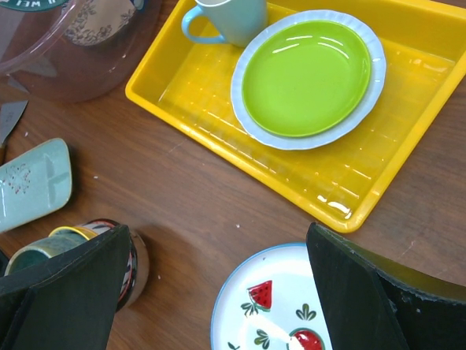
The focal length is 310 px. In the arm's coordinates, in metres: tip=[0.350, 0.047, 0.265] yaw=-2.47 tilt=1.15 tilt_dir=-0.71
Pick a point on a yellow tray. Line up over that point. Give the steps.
Yellow tray: pixel (337, 180)
Where the gripper would land: (298, 253)
Offset right in the picture ≈ 0.049 m
Offset up in the picture ≈ 0.085 m
Picture right, in the arm's axes = (cos(yaw), sin(yaw)) = (cos(-2.47), sin(-2.47)) = (-0.783, -0.622)
Picture up, in the arm's axes = (-sin(yaw), cos(yaw)) = (0.622, -0.783)
Move = offset right · picture right + offset up · picture up = 0.049 · (-0.783, -0.622) + 0.085 · (0.622, -0.783) = (0.015, -0.097) m
Target = tip + move = (0.350, 0.047) + (0.015, -0.097) = (0.365, -0.050) m
Distance to move = √(0.015² + (-0.097)²) = 0.098 m
Lined up to begin with (within 0.02 m)? 0.098 ≥ 0.02, so no
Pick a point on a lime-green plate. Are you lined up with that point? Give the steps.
Lime-green plate: pixel (305, 79)
Where the gripper would land: (298, 253)
Offset right in the picture ≈ 0.024 m
Offset up in the picture ≈ 0.207 m
Picture right, in the arm's axes = (cos(yaw), sin(yaw)) = (cos(-2.47), sin(-2.47)) = (-0.783, -0.622)
Picture up, in the arm's axes = (-sin(yaw), cos(yaw)) = (0.622, -0.783)
Move = offset right · picture right + offset up · picture up = 0.024 · (-0.783, -0.622) + 0.207 · (0.622, -0.783) = (0.110, -0.177) m
Target = tip + move = (0.350, 0.047) + (0.110, -0.177) = (0.460, -0.130) m
Distance to move = √(0.110² + (-0.177)²) = 0.208 m
Lined up (within 0.02 m)? 0.208 ≥ 0.02, so no
